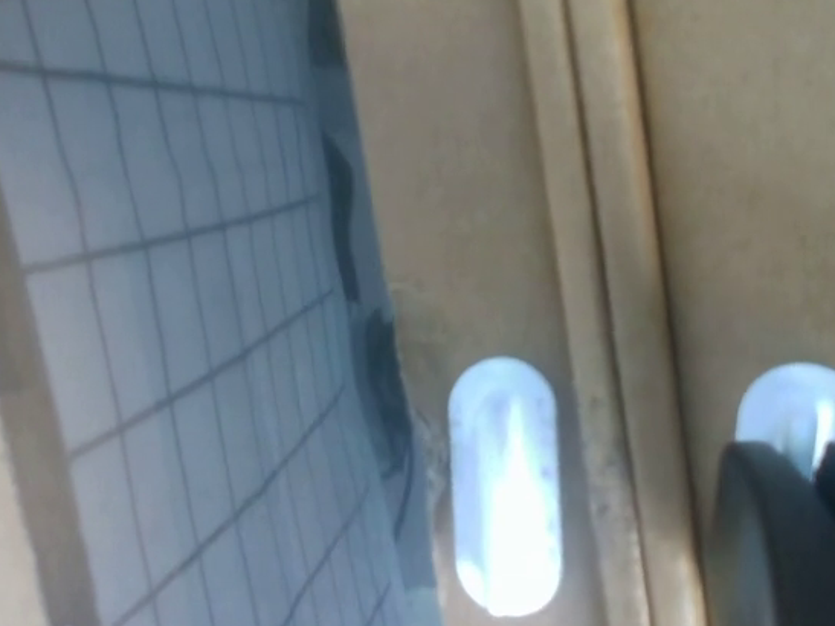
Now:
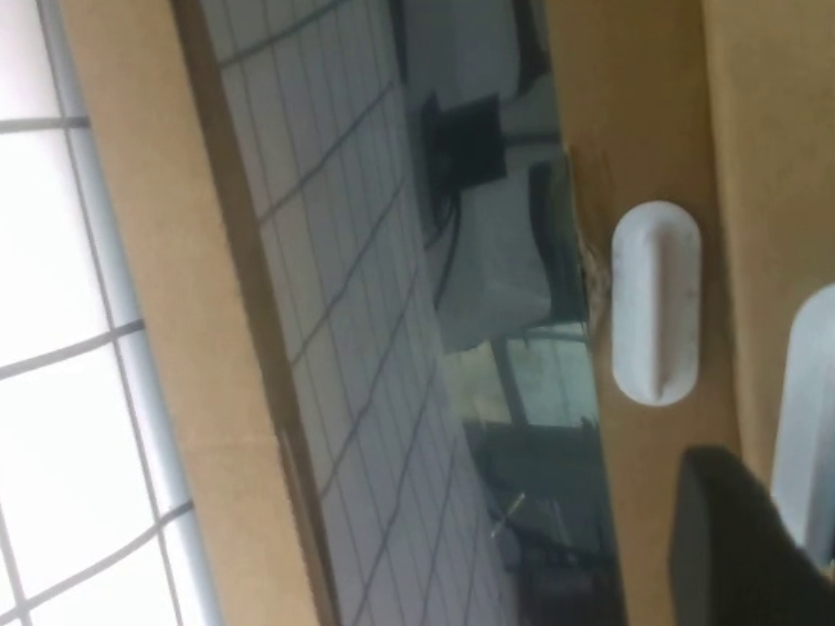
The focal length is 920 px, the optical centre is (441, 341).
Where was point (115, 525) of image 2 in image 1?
out of view
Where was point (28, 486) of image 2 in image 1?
out of view
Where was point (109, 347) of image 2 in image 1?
out of view
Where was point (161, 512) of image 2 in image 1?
out of view
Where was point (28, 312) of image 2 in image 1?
out of view
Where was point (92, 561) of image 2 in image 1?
out of view
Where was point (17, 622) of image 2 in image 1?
out of view
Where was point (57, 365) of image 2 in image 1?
out of view
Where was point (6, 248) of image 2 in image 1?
out of view
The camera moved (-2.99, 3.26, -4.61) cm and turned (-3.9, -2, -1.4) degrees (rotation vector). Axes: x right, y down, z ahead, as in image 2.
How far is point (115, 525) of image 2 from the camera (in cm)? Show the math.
In image 1: out of view, so can't triangulate
Depth by eye ≈ 21.8 cm
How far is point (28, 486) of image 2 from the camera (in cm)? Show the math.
In image 1: out of view, so can't triangulate
Depth by eye ≈ 19.8 cm
